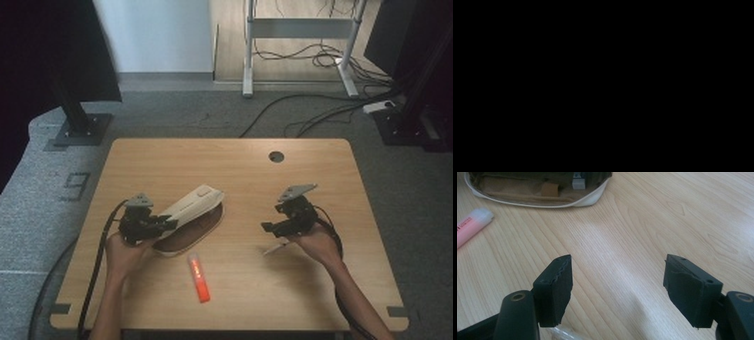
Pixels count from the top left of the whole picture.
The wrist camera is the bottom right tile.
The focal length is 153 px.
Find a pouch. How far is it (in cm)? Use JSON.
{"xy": [537, 193], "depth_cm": 22.4}
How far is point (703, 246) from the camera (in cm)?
17.9
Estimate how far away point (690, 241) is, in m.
0.183
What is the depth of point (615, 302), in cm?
15.5
